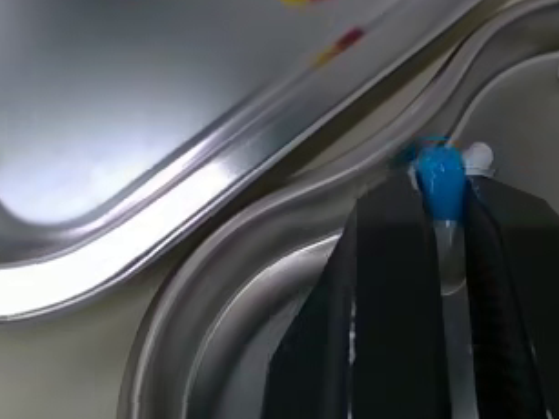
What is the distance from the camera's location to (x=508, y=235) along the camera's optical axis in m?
0.077

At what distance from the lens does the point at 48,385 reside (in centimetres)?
17.0

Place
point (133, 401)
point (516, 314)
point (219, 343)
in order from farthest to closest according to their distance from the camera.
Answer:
point (219, 343) → point (133, 401) → point (516, 314)

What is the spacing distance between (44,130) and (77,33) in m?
0.032

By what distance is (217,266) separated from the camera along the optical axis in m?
0.156

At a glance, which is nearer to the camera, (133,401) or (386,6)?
(133,401)

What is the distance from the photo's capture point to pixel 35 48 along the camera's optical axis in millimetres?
210

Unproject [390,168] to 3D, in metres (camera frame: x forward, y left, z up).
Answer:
(0.164, -0.026, 0.010)

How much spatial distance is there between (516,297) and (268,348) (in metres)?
0.102

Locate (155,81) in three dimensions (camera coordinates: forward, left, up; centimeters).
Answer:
(20.2, 3.4, 3.6)

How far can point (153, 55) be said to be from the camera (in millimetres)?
205

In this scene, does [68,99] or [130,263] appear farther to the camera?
[68,99]

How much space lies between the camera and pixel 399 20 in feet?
0.578

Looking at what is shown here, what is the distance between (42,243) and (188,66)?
60 millimetres

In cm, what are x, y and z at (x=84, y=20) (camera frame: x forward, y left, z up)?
(21.3, 5.6, 5.5)

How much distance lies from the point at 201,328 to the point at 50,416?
0.125 feet

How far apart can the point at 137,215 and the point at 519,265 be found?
0.341 feet

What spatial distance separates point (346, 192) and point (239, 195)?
2.4cm

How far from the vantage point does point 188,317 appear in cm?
15.5

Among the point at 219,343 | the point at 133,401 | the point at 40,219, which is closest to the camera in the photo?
the point at 133,401

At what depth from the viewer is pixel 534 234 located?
7.7cm

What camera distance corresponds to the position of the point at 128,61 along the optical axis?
20.5 centimetres

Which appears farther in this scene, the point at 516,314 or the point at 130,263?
the point at 130,263
